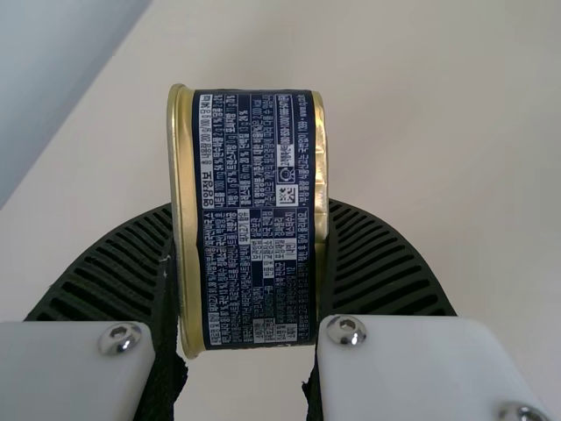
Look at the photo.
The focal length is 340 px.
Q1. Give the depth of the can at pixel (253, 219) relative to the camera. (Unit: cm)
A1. 10.4 centimetres.

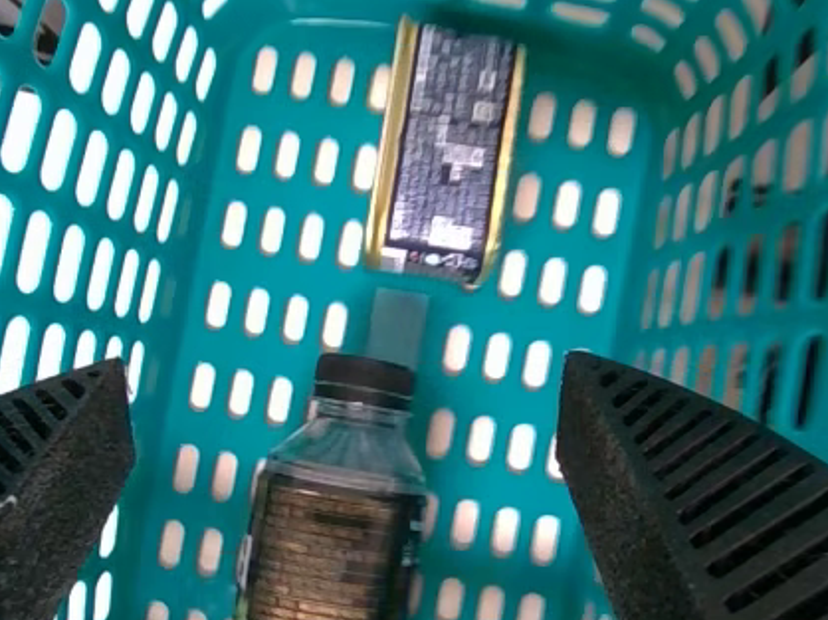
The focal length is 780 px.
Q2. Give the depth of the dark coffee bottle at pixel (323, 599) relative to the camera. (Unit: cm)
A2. 27.7 centimetres.

